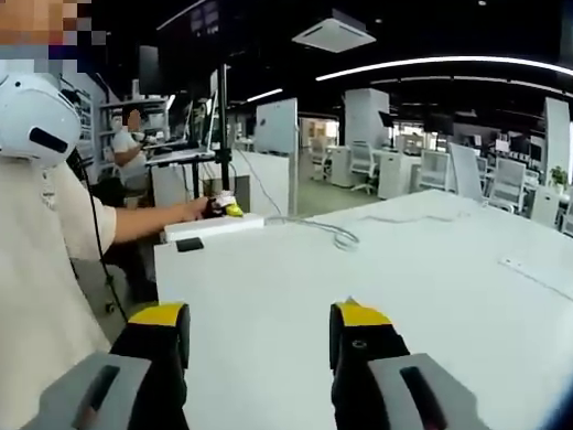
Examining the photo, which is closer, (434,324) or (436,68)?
(434,324)

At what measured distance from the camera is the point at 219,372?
0.176 m

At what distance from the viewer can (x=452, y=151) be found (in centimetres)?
104.2

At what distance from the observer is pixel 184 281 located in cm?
30.8

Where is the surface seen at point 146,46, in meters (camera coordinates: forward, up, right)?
(0.939, 1.021, -0.823)

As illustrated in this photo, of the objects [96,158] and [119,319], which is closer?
[119,319]

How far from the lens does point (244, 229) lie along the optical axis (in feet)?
1.655

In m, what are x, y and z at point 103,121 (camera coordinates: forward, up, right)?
(3.520, 1.968, -3.871)

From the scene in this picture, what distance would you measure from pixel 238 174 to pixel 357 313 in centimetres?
191.6

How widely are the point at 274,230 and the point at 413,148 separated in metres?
5.857

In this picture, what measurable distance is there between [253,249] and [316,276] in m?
0.134

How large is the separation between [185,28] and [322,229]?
100.8cm

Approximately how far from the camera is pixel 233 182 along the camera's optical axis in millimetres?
1907

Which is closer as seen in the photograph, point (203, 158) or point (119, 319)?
point (203, 158)

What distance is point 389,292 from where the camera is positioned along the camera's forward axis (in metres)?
0.300

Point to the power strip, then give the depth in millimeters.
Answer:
(214, 225), 489 millimeters

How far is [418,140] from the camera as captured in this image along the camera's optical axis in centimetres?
500.6

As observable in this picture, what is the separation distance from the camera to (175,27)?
0.717 metres
